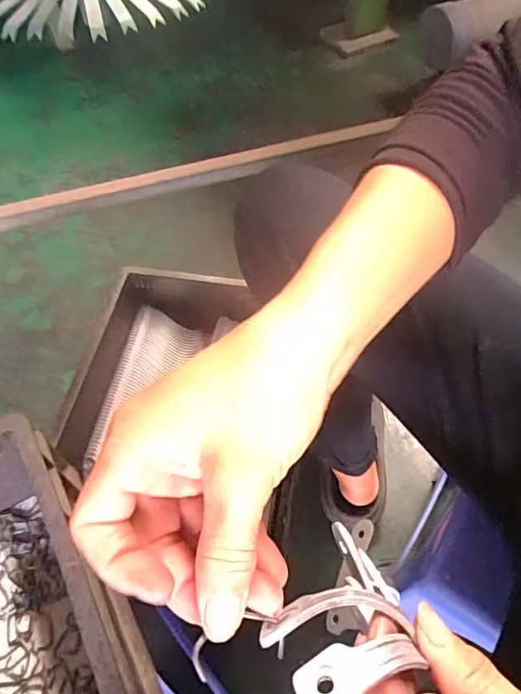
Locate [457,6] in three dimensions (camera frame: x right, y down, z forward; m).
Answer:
(0.449, -0.765, 1.118)

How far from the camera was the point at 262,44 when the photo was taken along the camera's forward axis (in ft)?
4.208

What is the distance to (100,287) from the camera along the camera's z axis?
965mm

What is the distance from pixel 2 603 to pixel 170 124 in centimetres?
122.1

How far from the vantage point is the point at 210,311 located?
721mm

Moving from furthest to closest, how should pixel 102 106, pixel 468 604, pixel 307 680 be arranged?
pixel 102 106, pixel 468 604, pixel 307 680

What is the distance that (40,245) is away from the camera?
1027mm

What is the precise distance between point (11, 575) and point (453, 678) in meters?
0.399

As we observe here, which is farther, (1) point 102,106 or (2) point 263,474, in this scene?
(1) point 102,106

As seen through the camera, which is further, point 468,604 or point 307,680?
point 468,604

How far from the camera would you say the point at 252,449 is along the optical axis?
166 millimetres

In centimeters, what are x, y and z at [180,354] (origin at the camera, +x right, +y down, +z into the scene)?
(-10.7, 1.1, 69.7)

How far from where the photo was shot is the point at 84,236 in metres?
1.036

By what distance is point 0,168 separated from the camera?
1.131 m

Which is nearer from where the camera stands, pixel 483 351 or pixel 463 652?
pixel 463 652

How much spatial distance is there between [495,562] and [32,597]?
397 millimetres

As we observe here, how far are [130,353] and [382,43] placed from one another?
121.3 cm

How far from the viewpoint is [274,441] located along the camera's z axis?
0.169 m

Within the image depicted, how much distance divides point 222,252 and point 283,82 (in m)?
0.615

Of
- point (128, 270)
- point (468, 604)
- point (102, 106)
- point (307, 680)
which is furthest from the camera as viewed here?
point (102, 106)

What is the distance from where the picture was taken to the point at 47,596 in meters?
0.435

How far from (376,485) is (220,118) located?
3.574ft

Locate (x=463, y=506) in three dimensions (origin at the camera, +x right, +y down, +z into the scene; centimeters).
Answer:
(18.9, 14.7, 44.9)
